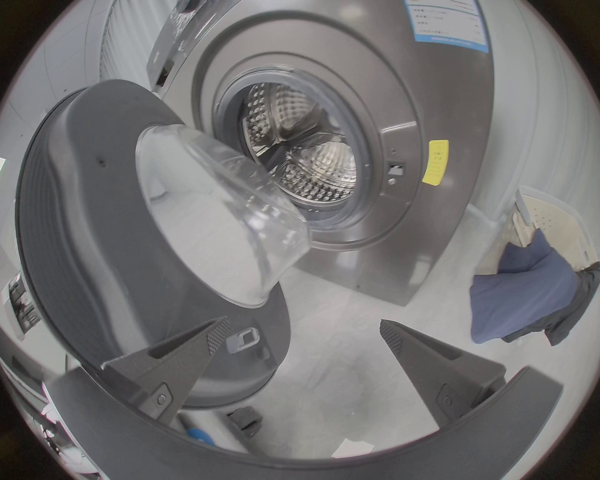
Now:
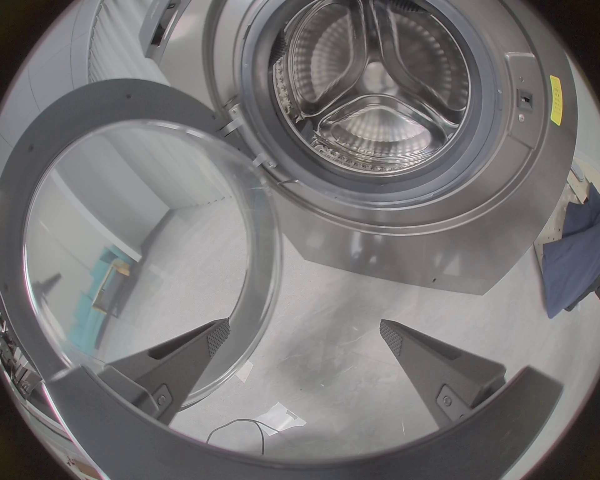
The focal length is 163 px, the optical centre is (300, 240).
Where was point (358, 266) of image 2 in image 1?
[306, 267]
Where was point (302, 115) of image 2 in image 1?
[279, 139]
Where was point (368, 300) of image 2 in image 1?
[311, 294]
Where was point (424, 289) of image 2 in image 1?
[356, 292]
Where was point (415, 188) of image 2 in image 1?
[323, 220]
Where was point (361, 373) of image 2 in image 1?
[295, 349]
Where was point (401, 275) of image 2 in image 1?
[334, 278]
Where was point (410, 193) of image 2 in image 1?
[320, 223]
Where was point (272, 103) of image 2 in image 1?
[243, 146]
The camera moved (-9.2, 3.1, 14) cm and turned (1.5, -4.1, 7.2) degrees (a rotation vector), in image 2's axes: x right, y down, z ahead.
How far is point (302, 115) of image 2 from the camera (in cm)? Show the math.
Match in image 1: (279, 139)
Lens distortion: too large to triangulate
Depth ≈ 43.5 cm
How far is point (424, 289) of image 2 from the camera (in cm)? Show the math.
Match in image 1: (356, 292)
Lens distortion: too large to triangulate
Depth ≈ 38.1 cm
